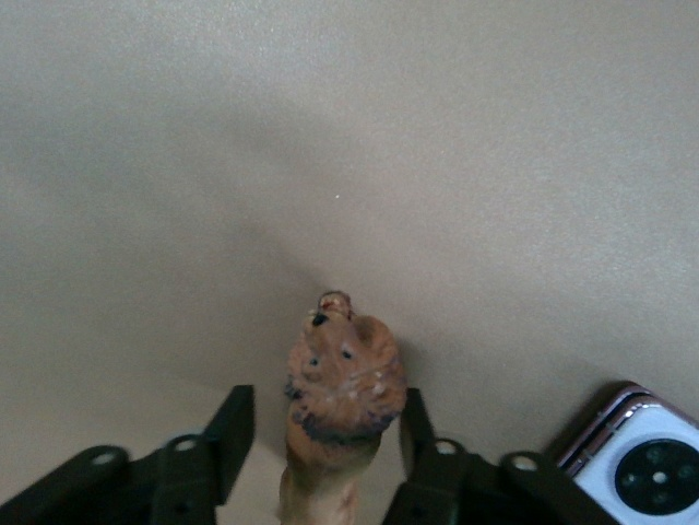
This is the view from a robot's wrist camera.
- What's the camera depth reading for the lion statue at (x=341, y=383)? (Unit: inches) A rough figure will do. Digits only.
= 4
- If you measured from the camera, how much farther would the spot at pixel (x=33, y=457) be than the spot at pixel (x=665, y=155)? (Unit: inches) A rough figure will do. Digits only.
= 2
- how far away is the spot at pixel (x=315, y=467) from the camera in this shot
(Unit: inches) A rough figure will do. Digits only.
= 5
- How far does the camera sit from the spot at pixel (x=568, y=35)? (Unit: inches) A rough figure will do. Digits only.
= 6
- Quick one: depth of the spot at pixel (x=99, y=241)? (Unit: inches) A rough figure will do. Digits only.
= 7
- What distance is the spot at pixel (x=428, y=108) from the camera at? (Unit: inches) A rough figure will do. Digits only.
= 6
